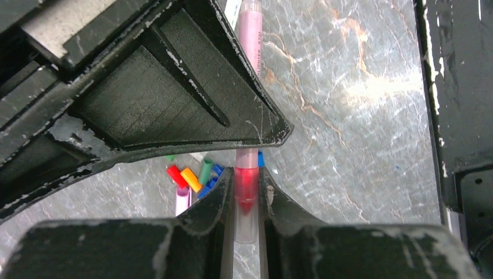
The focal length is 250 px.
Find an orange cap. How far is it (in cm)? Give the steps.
Position in the image: (190, 178)
Edge pixels: (184, 170), (199, 190)
Size in pixels = √((199 − 184)² + (190 − 170)²) = 25 px
True size ≈ 3.1 cm
Depth = focal length × true size / size in pixels = 250 × 3.1 / 25 = 31.0 cm
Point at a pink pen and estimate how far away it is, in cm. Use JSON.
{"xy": [243, 203], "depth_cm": 12.3}
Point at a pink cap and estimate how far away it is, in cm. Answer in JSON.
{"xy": [184, 193], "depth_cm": 30.5}
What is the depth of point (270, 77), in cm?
25.4
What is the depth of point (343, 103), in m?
0.250
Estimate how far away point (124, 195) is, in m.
0.342
